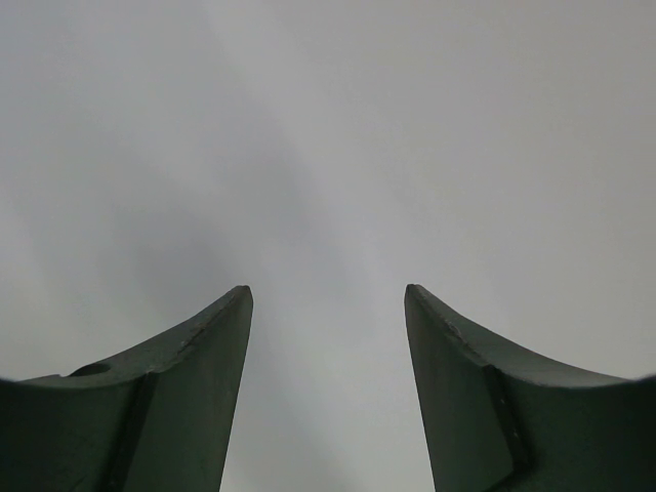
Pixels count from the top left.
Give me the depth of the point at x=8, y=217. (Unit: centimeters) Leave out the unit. 30.9
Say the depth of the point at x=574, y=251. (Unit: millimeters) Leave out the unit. 295
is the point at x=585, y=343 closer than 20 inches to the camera yes
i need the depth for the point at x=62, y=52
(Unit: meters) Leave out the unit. 0.306
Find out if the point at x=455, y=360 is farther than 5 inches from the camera no
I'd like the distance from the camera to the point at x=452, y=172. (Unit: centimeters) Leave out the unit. 29.8
